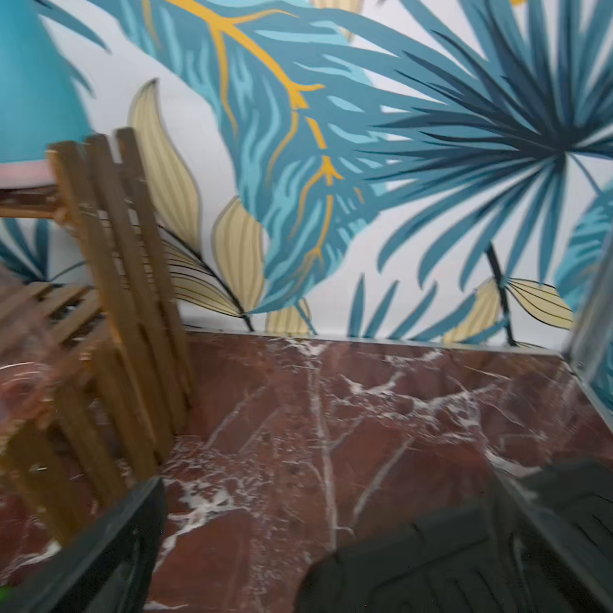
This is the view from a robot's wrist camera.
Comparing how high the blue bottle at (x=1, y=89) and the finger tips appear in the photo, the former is higher.
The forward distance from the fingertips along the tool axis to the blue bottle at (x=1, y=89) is 0.187 metres.
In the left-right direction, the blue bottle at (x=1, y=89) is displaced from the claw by 0.208 metres left.
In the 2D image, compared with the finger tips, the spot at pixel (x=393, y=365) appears higher.
